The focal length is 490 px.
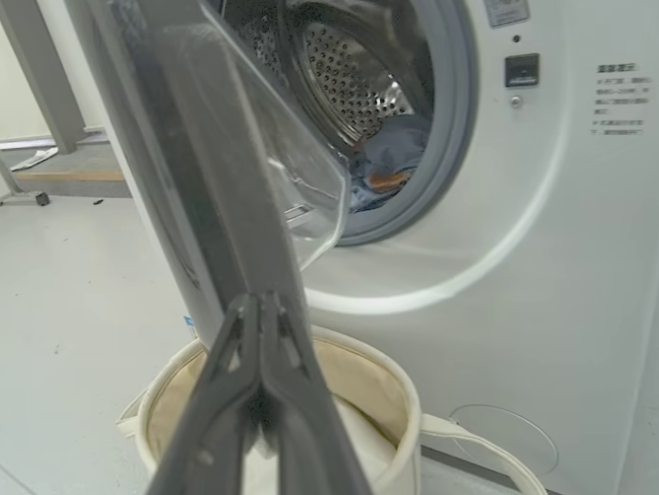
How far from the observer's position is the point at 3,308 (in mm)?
1071

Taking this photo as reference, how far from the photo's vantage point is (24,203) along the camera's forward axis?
166.4cm

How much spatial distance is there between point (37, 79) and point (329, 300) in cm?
171.2

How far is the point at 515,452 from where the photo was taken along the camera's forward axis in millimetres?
521

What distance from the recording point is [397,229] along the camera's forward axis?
1.505 ft

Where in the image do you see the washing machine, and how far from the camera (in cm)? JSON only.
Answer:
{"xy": [579, 276], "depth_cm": 38.3}

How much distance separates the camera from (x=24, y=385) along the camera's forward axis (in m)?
0.830

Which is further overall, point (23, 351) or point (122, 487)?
point (23, 351)

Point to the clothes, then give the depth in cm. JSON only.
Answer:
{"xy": [388, 164], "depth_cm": 51.9}

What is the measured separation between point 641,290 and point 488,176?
130 mm

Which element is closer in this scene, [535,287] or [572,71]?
[572,71]

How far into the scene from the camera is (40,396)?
80.2 centimetres

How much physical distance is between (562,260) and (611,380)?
117mm

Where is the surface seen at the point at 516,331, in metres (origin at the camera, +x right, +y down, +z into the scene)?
(0.156, 0.071, 0.438)

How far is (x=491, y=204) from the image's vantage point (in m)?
0.402

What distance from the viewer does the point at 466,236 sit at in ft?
1.404

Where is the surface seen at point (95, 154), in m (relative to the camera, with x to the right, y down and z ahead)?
(-0.866, -0.346, 1.692)

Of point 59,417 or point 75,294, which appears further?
point 75,294

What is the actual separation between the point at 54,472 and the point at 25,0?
5.516 ft
